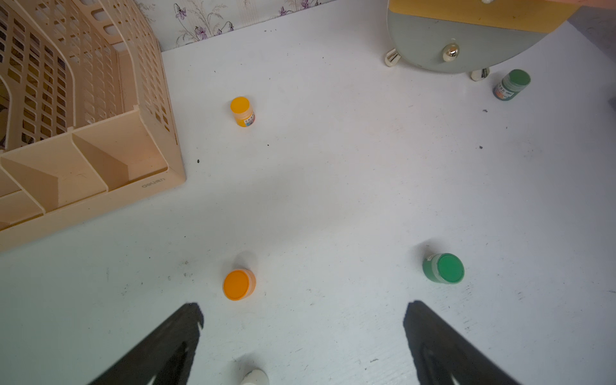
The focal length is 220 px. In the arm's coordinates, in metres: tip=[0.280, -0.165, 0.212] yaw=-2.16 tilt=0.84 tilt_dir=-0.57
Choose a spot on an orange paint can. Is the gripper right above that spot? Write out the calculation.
Orange paint can: at (238, 284)
Spot straight below the gripper: (306, 290)
Offset right in the picture ~ -0.082 m
Offset up in the picture ~ 0.008 m
Picture right, in the arm's axes = (cos(yaw), sin(yaw)) = (cos(-2.16), sin(-2.16)) = (-0.556, -0.831)
Picture up, in the arm's axes = (-sin(yaw), cos(yaw)) = (0.831, -0.556)
Move = offset right * picture right + offset up * picture up = -0.082 * (-0.556, -0.831) + 0.008 * (0.831, -0.556) = (0.052, 0.064) m
New position = tip + move = (0.280, -0.165) + (0.052, 0.064) = (0.332, -0.101) m
Length of the move = sqrt(0.052**2 + 0.064**2) = 0.082 m
Lined up (within 0.02 m)? 0.082 >= 0.02, so no
